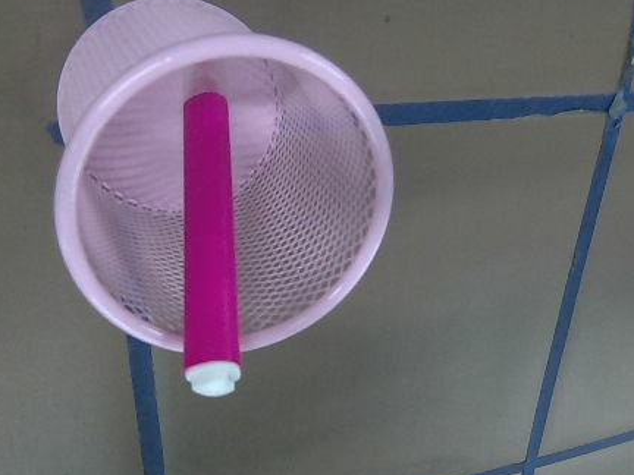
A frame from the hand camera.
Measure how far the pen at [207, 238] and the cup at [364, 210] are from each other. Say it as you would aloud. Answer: five centimetres
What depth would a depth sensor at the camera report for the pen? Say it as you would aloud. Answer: twenty centimetres
